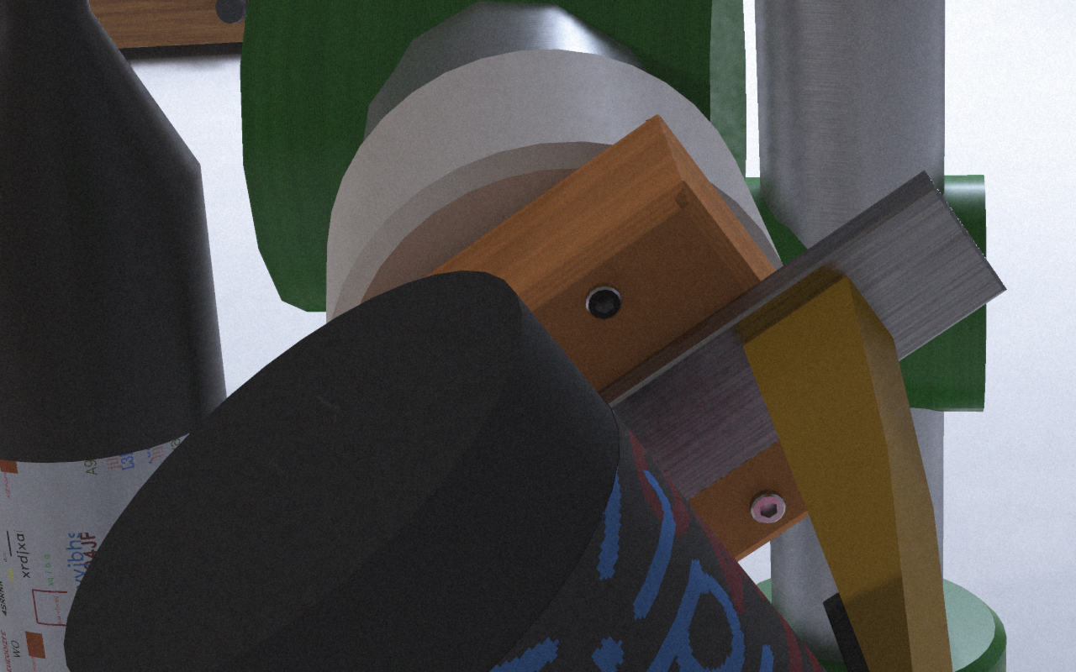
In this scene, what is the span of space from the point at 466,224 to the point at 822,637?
482 millimetres

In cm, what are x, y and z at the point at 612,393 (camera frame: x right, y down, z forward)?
(1.0, 0.8, 29.9)

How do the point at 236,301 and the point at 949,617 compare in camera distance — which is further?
the point at 236,301

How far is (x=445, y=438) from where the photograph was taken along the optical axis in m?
0.19

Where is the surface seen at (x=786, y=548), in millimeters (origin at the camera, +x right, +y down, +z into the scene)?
(88, 75, 776)

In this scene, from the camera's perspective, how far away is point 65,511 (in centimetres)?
68.2

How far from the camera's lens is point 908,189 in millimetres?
290

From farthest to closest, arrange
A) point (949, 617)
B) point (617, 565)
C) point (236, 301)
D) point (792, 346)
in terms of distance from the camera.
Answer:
point (236, 301) > point (949, 617) > point (792, 346) > point (617, 565)

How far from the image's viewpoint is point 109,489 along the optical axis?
26.81 inches

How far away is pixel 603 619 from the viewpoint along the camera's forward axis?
0.19 meters

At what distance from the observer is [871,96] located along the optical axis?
2.298 feet

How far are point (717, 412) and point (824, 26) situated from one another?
415mm

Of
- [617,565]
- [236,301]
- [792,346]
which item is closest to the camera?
[617,565]

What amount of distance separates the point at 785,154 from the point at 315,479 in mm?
538

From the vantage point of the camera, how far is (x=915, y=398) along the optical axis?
0.74 metres

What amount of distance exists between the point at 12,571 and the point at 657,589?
53.4 cm

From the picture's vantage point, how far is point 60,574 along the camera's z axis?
0.69 metres

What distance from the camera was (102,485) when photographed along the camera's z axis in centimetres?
68.0

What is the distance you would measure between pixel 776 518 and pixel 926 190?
0.177 ft

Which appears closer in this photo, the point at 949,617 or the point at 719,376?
the point at 719,376

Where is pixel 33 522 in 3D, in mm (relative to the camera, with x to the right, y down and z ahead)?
(-157, 58, 685)

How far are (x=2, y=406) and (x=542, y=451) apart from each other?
513mm
